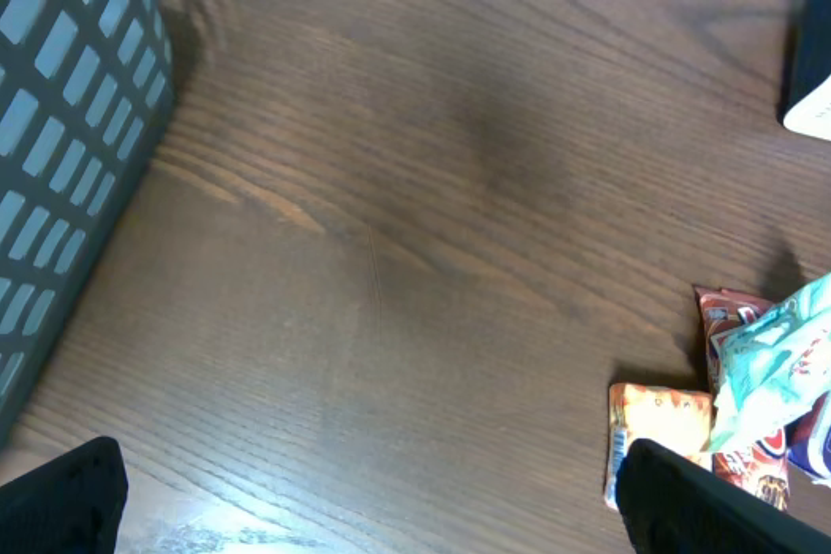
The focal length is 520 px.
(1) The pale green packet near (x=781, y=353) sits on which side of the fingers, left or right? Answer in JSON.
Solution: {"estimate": "right"}
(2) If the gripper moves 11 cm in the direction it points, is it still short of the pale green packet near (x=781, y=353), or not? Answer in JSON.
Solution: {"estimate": true}
